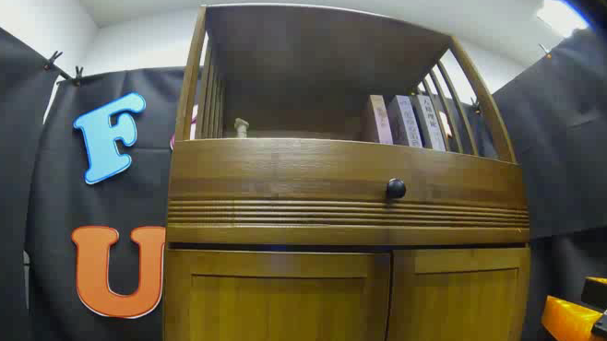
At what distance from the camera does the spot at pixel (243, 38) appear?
63.0 cm.
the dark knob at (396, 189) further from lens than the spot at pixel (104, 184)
No.
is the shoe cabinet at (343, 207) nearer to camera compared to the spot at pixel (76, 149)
Yes.
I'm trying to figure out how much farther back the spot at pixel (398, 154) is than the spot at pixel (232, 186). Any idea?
6.3 cm.
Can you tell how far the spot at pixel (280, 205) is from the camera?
31.5 cm.
